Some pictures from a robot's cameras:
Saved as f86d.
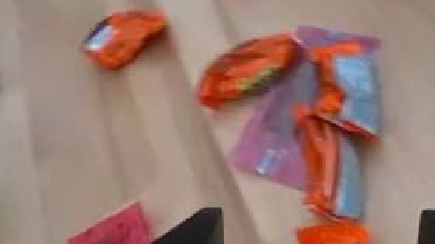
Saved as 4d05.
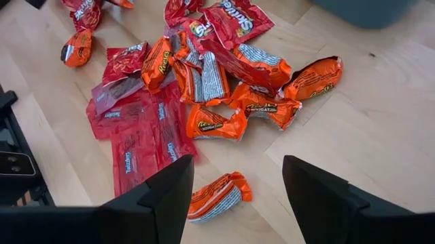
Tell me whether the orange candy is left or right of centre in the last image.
left

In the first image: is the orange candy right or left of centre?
left

